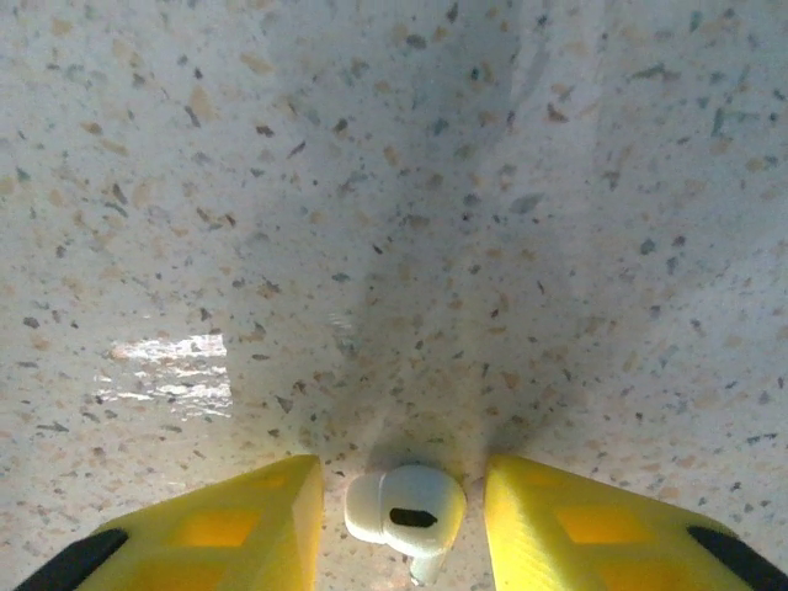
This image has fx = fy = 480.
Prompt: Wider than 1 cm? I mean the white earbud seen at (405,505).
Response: Yes

